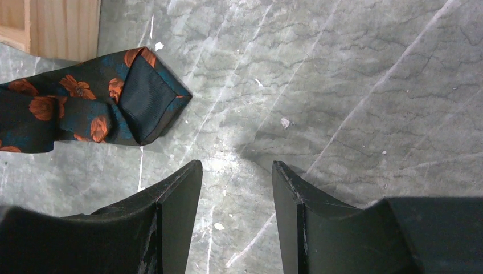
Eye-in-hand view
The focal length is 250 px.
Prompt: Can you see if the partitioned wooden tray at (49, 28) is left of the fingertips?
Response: yes

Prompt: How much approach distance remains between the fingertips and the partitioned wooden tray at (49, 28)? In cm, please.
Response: roughly 9.2 centimetres

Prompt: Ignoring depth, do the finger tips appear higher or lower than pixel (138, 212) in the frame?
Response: higher

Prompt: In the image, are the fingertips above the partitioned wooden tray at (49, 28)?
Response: no

